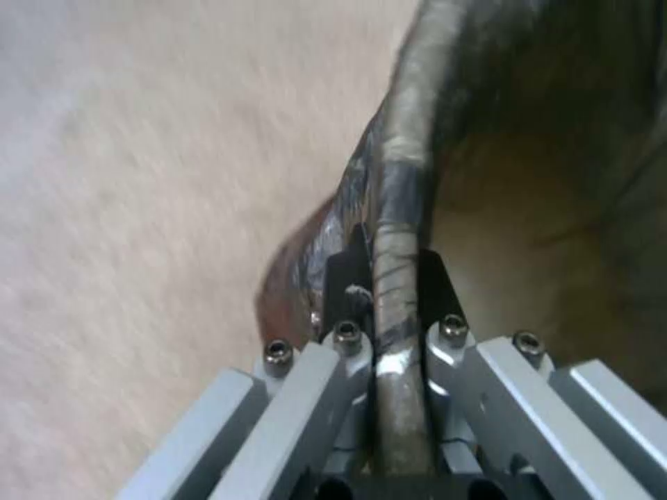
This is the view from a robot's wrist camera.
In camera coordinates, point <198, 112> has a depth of 39.8 centimetres.
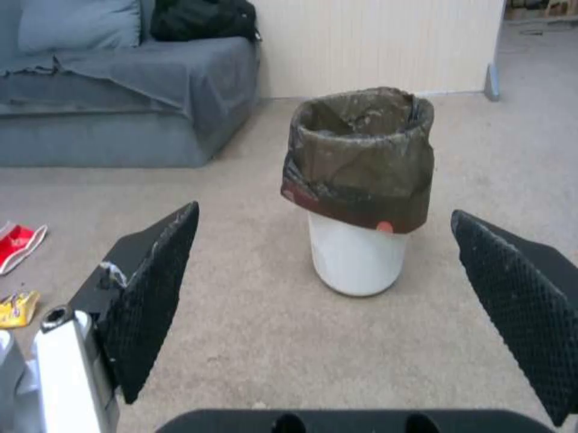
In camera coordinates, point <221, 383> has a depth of 47.4 centimetres.
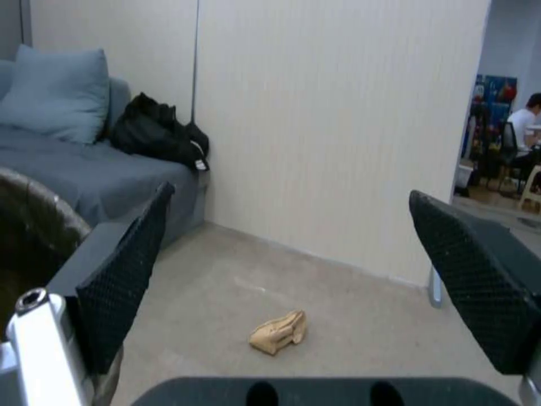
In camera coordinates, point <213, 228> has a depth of 156.6 centimetres.
